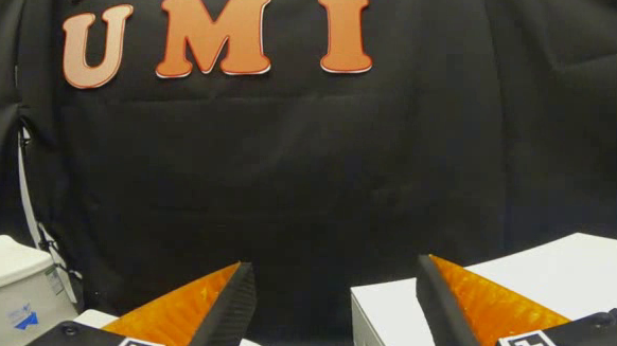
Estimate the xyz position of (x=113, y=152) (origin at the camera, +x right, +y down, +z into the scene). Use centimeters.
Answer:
(-69.3, -5.8, 110.0)

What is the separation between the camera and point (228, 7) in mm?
1031

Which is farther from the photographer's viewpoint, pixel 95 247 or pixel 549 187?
pixel 95 247

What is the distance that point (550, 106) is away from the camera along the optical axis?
91.7 cm

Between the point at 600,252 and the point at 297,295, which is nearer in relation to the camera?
the point at 600,252

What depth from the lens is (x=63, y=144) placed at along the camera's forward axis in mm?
1123

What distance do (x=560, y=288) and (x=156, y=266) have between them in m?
1.251

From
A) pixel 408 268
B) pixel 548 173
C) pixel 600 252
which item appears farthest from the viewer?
pixel 408 268

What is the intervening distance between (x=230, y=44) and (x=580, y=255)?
1160 mm

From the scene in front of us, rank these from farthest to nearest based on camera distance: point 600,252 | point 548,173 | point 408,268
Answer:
1. point 408,268
2. point 548,173
3. point 600,252

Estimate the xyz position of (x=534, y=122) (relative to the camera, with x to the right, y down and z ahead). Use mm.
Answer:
(764, -174, 986)

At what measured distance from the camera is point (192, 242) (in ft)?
3.807

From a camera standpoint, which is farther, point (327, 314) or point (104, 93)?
point (327, 314)

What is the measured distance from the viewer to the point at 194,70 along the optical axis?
1.053 metres

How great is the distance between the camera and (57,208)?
118.7 cm

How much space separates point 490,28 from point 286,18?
76.8 centimetres

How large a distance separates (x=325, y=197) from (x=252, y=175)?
250 millimetres

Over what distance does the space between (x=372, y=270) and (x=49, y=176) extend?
1338 mm

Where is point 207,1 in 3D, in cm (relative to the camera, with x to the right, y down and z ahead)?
(-36.7, -66.4, 102.8)

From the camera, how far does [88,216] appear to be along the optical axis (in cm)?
117.0

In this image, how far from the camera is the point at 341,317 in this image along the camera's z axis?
121.4 centimetres

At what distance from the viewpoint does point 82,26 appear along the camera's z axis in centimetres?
102.0

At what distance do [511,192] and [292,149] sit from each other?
80.9 centimetres
